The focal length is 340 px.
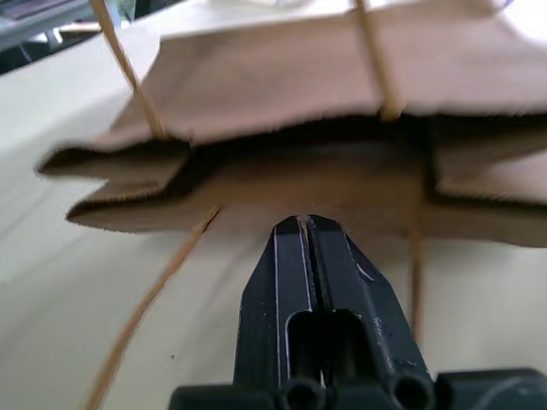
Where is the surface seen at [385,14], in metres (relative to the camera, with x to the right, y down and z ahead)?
(0.063, -0.104, 0.181)

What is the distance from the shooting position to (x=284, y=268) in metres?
0.070

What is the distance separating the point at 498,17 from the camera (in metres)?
0.173

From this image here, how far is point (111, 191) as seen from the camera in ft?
0.399

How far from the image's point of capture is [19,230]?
22.3 cm

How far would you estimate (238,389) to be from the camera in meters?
0.052

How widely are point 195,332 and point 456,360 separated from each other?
103 millimetres

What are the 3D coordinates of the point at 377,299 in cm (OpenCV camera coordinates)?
(2.1, 1.8, 6.5)

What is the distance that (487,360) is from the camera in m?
0.123

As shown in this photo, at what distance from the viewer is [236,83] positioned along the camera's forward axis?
163 mm

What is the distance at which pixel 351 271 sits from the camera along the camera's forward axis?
0.221 ft

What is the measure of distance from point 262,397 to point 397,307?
0.097 ft

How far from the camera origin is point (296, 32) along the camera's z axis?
187mm

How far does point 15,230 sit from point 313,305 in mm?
239

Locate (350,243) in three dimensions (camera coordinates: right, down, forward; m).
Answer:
(0.019, 0.009, 0.078)

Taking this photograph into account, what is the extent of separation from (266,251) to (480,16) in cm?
18.3
